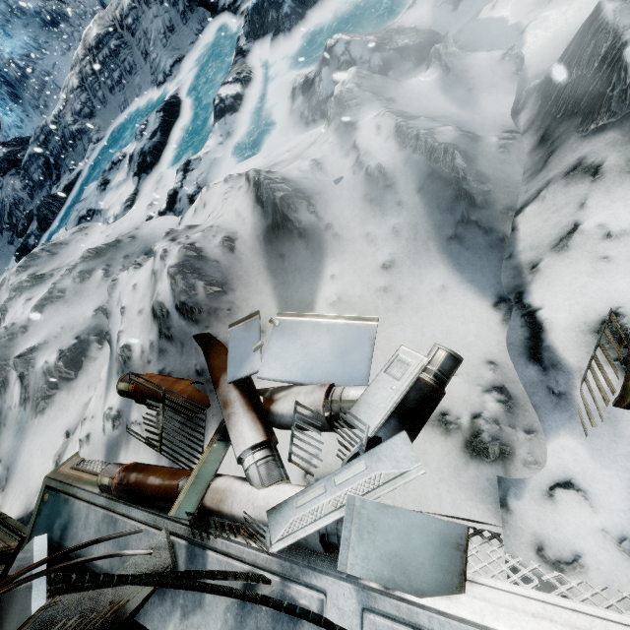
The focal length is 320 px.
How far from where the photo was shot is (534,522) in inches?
55.3

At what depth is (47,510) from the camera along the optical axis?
3.13 meters

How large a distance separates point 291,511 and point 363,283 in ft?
5.23

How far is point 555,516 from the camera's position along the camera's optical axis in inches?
53.9

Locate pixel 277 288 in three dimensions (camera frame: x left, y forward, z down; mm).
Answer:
(351, 2914, -241)

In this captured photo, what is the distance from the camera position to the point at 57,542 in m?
2.86

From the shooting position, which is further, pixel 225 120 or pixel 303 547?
pixel 225 120

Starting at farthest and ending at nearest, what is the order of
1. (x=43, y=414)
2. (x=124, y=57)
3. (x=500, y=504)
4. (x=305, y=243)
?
(x=124, y=57), (x=43, y=414), (x=305, y=243), (x=500, y=504)

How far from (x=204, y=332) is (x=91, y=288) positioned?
3.97 meters

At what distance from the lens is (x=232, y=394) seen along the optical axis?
2.33m

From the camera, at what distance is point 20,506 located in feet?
12.8

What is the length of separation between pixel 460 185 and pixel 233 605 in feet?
9.67

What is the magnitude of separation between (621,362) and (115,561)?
3451 millimetres

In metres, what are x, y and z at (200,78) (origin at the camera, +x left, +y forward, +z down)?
(3.11, 8.55, -6.42)

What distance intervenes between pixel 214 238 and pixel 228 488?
2.35 metres

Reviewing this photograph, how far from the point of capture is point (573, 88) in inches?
74.1

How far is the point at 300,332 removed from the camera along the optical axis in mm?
2285

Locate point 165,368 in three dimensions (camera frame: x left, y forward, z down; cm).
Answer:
(145, 307, 52)

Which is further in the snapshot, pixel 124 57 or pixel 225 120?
pixel 124 57

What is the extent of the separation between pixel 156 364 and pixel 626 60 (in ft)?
12.8

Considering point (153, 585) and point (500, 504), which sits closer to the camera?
point (500, 504)

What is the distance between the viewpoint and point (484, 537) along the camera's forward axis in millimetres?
1491

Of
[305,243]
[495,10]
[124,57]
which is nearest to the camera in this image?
[305,243]
